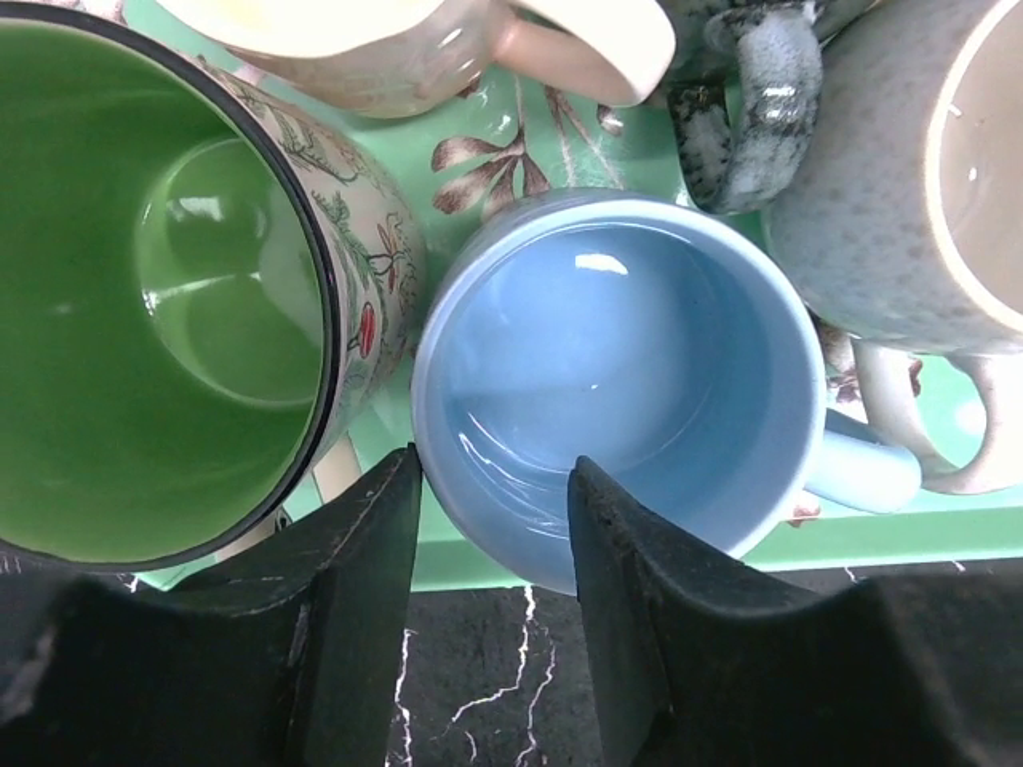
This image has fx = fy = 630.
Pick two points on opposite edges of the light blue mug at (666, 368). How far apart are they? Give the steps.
Actual span ≈ 8.8 cm
Endpoints: (416, 442), (812, 325)
Span in pixels = √((812 - 416)² + (442 - 325)²) = 413 px
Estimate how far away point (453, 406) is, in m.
0.180
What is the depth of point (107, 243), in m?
0.188
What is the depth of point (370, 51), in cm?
12.2
